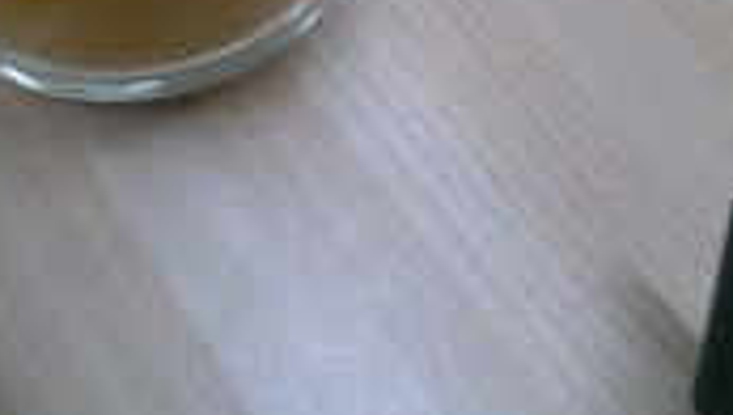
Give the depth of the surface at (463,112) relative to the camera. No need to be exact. 146 millimetres
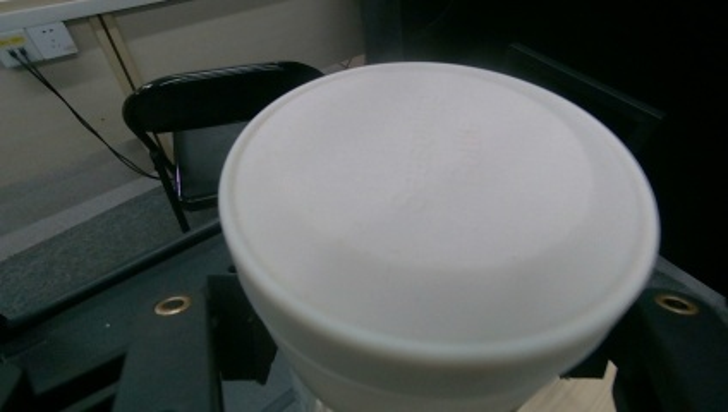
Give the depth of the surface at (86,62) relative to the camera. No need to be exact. 1173 millimetres
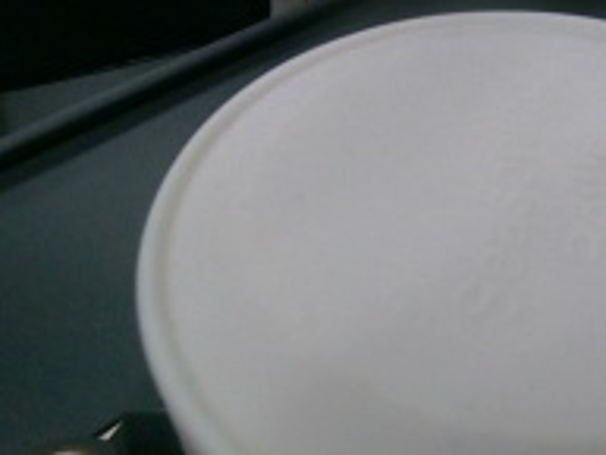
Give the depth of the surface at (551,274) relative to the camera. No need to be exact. 71 millimetres
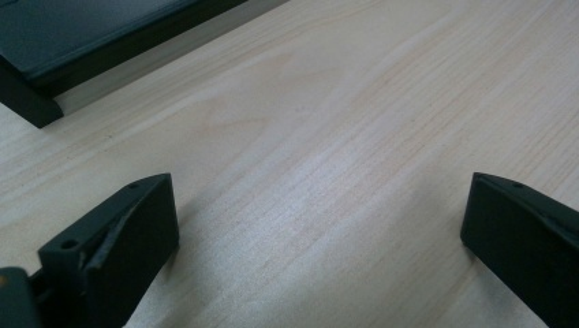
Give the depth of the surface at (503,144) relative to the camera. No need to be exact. 132 millimetres
